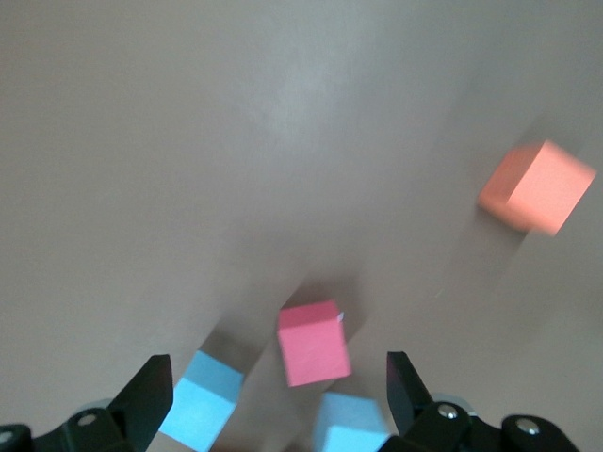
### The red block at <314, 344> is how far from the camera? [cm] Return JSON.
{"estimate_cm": 34.8}

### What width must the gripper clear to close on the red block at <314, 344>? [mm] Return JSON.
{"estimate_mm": 62}

